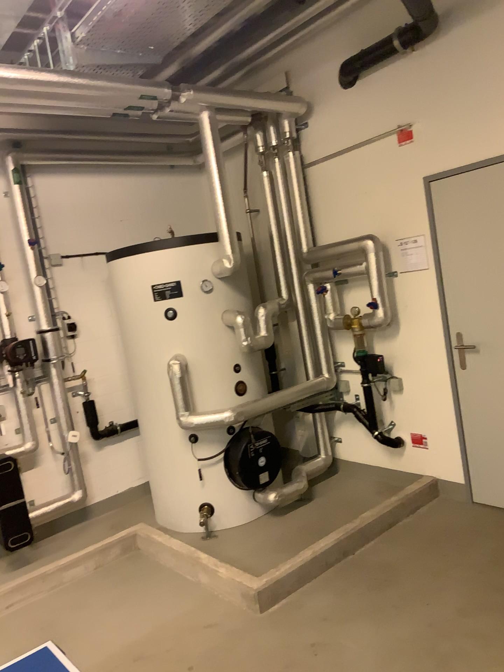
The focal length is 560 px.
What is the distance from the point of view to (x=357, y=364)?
396 centimetres

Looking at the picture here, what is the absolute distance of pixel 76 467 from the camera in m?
4.26

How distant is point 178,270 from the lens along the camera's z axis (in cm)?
362

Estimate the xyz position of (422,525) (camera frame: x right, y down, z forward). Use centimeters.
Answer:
(102, 117, 332)

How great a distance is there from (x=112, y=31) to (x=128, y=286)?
155cm

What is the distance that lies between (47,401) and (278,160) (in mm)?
2423

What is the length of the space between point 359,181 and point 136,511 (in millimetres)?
2912

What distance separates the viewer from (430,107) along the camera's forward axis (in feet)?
10.6

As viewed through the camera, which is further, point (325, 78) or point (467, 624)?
point (325, 78)

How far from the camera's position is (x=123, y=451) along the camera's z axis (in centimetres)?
453

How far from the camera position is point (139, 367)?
3783mm

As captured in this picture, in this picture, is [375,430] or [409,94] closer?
[409,94]

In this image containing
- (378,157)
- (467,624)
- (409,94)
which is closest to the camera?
(467,624)

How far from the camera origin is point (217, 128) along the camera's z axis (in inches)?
178

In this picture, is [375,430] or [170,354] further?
[375,430]

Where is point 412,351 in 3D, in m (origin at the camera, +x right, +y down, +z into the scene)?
(1.06, 0.15, 3.66)

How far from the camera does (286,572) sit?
2840 millimetres

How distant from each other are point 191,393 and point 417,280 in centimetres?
162

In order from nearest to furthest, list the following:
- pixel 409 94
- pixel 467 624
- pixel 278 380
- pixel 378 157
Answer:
pixel 467 624 < pixel 409 94 < pixel 378 157 < pixel 278 380

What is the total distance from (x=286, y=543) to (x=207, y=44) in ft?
9.74

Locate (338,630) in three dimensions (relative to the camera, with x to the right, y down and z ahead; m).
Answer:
(0.39, 1.35, 2.50)

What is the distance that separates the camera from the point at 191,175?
196 inches

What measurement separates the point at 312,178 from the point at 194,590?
2.80m
